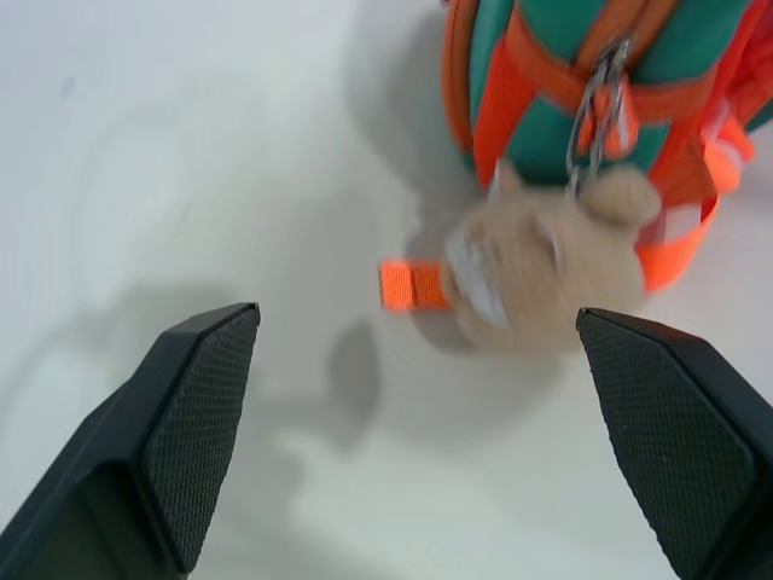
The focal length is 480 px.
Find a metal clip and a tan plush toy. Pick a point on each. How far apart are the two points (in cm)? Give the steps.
Metal clip: pixel (598, 115), depth ≈ 13.4 cm
Tan plush toy: pixel (544, 271), depth ≈ 13.8 cm
Difference across the image ≈ 4.6 cm
Depth difference = 13.8 - 13.4 = 0.4 cm
Total distance = sqrt(difference across the image^2 + depth difference^2) = sqrt(4.6^2 + 0.4^2) = 4.6 cm
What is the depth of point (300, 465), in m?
0.191
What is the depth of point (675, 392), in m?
0.071
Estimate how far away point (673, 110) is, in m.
0.135
